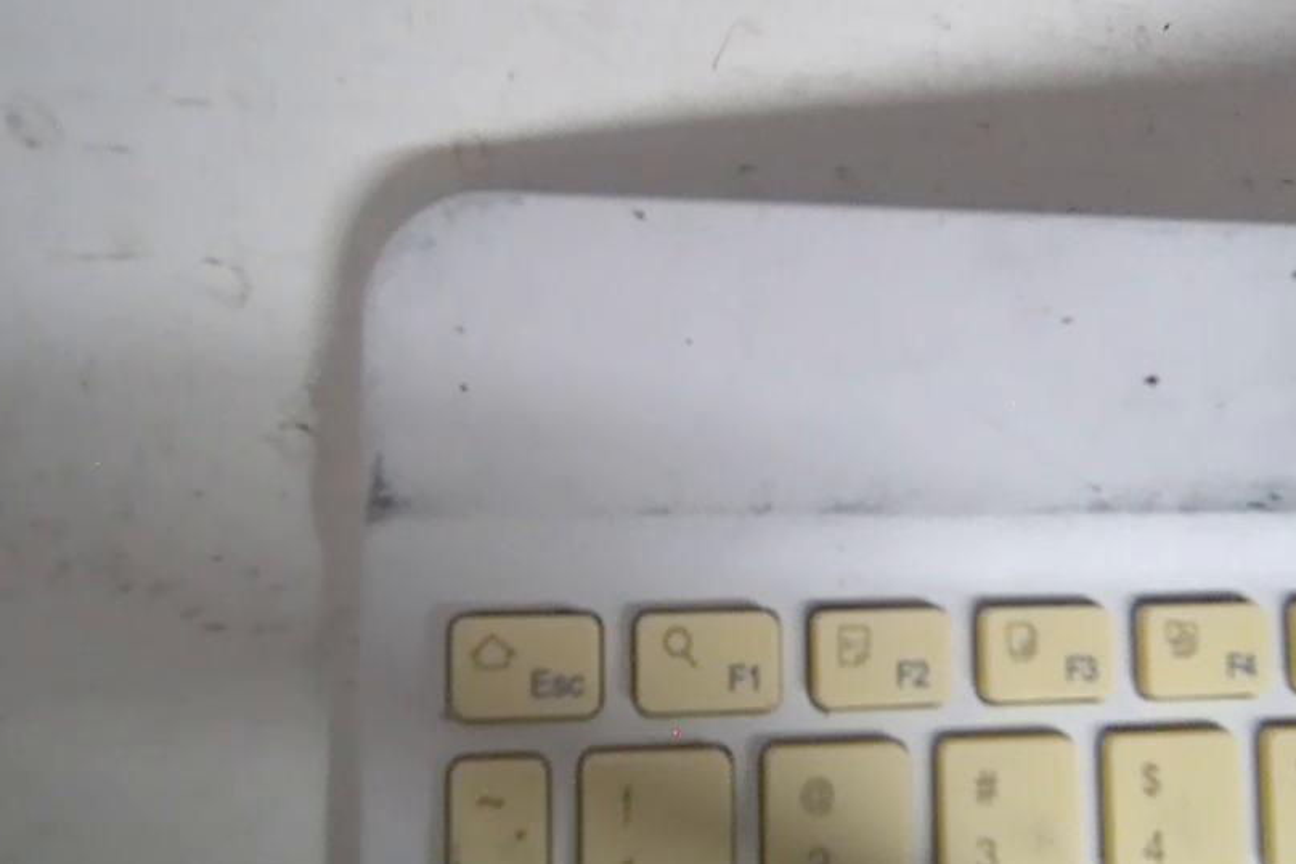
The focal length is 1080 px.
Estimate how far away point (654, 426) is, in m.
0.093
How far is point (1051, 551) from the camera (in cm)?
10.0
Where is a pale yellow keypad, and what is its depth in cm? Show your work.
Location: (1041, 644)
Edge pixels: (975, 653), (1113, 653)
Apparent size = 1113 − 975 = 138 px
Actual size ≈ 1.3 cm
Distance from the camera = focal length × actual size / apparent size = 1080 × 1.3 / 138 = 10.2 cm
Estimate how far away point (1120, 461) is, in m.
0.102
